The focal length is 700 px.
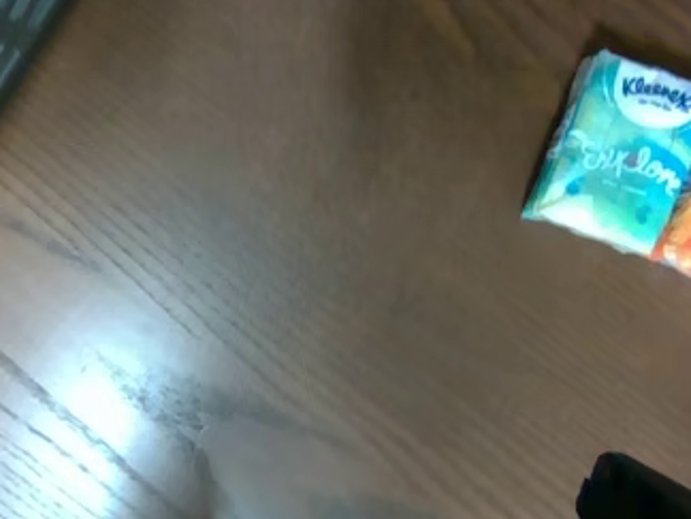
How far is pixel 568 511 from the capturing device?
1.167 feet

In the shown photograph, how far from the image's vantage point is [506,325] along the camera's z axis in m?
0.340

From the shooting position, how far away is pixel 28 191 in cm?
30.6

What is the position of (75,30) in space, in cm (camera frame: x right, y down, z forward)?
(-12.3, -10.4, 30.0)

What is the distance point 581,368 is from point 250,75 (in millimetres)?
207

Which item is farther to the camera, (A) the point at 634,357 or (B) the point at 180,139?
(A) the point at 634,357

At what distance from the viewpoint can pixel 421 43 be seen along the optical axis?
319mm

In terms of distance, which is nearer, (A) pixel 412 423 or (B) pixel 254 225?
(B) pixel 254 225

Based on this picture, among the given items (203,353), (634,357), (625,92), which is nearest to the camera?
(625,92)

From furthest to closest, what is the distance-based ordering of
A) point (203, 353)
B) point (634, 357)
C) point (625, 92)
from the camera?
point (634, 357) > point (203, 353) > point (625, 92)

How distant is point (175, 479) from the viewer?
333mm

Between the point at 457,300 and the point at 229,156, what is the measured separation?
0.412 feet

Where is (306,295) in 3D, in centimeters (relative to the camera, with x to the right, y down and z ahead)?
(-2.0, 1.7, 32.8)

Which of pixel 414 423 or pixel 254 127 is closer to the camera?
pixel 254 127

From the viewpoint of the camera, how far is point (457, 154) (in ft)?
1.074

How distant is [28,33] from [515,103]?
0.216 m

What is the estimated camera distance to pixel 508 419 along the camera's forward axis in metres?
0.347

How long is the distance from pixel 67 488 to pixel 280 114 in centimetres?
20.9

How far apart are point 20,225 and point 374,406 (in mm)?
189

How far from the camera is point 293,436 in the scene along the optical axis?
1.103ft

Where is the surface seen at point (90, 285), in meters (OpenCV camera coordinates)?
(-0.121, 0.012, 0.315)

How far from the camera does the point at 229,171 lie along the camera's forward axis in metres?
0.316

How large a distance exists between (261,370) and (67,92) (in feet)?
0.520
